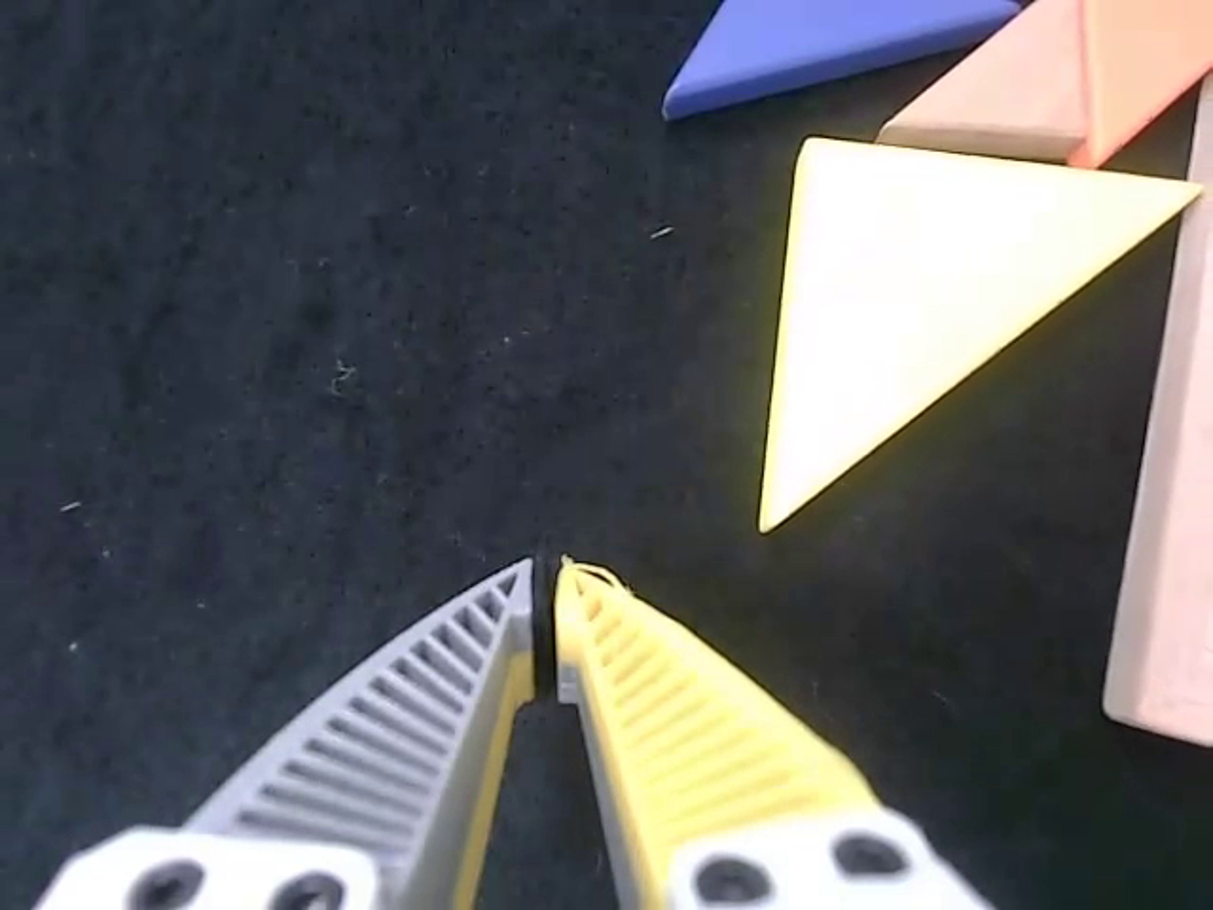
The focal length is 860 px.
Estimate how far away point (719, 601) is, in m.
0.139
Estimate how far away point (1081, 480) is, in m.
0.142
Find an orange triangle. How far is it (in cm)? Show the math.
Location: (1145, 67)
Opposite edges: (1086, 83), (1194, 83)
Apparent span = 1194 - 1086 = 108 px
Physical span ≈ 1.9 cm
Depth = focal length * physical span / apparent span = 860 * 1.9 / 108 = 15.1 cm
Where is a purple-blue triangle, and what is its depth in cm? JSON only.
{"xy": [832, 35], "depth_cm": 15.0}
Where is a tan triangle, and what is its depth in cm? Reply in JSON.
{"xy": [988, 120], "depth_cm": 14.7}
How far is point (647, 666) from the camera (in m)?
0.106
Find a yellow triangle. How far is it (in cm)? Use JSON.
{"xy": [910, 302], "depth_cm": 13.8}
